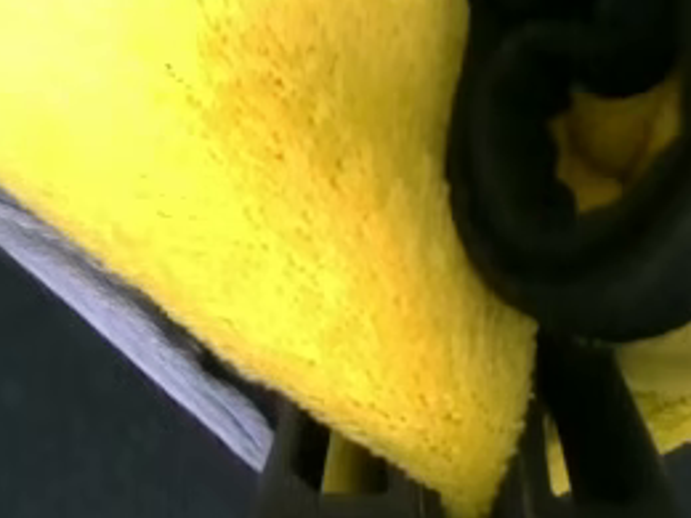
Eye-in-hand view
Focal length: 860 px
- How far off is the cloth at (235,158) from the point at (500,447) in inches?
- They're about 1.6in apart.
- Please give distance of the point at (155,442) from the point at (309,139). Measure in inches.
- I'd say 4.7in.
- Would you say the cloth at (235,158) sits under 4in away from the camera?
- yes
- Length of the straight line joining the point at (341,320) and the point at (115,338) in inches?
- Looks like 4.2in.
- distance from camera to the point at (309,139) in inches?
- 3.2in.
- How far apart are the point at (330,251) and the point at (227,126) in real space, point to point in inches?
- ~0.6in
